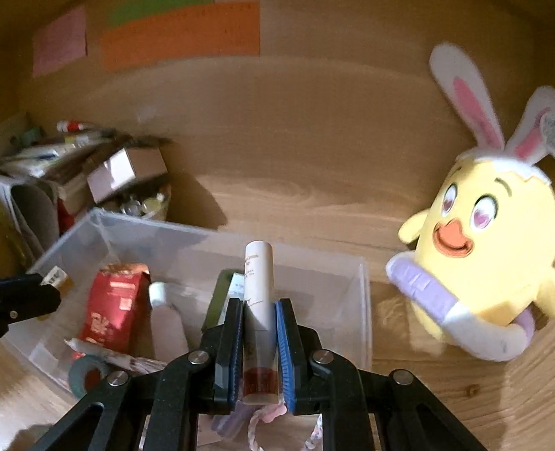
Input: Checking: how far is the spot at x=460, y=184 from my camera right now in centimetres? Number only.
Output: 17.8
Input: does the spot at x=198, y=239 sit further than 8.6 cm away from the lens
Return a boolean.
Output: true
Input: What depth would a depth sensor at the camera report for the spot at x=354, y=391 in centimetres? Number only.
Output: 5.8
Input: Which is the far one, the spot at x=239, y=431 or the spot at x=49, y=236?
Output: spot at x=49, y=236
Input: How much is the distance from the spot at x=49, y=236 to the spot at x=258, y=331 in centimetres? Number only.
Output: 29.1
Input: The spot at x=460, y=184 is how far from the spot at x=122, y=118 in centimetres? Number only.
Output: 38.0
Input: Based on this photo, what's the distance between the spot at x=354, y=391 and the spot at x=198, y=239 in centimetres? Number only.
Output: 17.3
